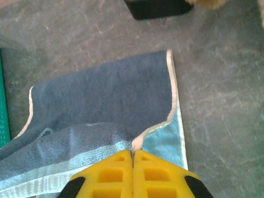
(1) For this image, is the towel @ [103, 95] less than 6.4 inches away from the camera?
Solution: Nope.
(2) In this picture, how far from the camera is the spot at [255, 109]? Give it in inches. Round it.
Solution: Roughly 7 inches.
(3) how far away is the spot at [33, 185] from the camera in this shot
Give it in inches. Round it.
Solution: Roughly 6 inches.
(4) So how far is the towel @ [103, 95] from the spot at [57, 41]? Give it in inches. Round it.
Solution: Roughly 7 inches.
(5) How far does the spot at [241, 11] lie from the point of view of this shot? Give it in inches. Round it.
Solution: Roughly 8 inches.
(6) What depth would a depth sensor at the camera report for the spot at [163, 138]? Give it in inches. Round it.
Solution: Roughly 8 inches.
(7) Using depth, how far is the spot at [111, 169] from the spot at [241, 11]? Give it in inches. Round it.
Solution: Roughly 10 inches.
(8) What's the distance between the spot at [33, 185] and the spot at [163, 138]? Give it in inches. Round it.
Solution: Roughly 6 inches.
